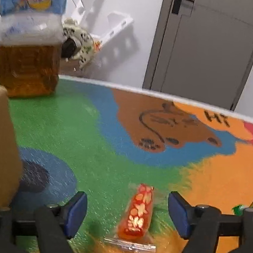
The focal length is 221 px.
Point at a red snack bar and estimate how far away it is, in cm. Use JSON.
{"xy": [141, 213], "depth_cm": 15.5}
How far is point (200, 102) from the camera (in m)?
1.836
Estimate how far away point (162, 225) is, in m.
0.186
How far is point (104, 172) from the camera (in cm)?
22.7
